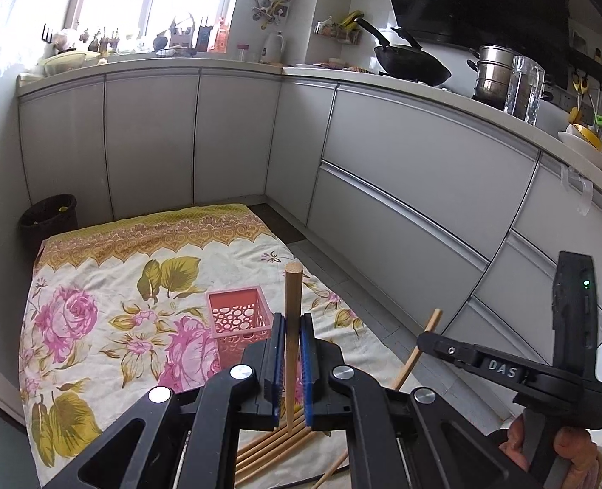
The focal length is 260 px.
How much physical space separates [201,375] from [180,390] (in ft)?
0.129

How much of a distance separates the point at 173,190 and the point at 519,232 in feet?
4.266

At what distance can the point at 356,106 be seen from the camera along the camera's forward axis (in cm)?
81.3

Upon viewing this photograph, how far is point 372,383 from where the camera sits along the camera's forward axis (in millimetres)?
73

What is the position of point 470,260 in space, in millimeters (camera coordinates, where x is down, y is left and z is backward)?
(39, -465, -613)

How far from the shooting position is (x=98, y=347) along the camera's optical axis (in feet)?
0.975

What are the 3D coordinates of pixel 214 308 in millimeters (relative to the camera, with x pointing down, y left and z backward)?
(87, 118, -338)

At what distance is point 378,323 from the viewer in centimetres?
88.8

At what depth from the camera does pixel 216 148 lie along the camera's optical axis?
111.4 centimetres

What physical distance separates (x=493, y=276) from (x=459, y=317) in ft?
0.558

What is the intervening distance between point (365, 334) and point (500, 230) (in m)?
0.450

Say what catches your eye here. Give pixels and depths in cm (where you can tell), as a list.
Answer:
- floral cloth (95,286): 38.8 cm
- grey cabinets (401,180): 75.0 cm
- wooden chopstick (293,316): 11.8 cm
- dark bin (48,222)
- pink perforated holder (238,313): 35.5 cm

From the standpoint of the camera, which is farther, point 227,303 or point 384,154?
point 384,154

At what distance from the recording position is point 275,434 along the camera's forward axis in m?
0.265

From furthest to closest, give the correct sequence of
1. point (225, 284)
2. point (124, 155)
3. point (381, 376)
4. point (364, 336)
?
point (124, 155), point (225, 284), point (364, 336), point (381, 376)

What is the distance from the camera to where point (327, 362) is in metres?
0.089

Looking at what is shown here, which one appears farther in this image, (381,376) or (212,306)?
(381,376)

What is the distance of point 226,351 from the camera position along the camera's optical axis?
29.7cm
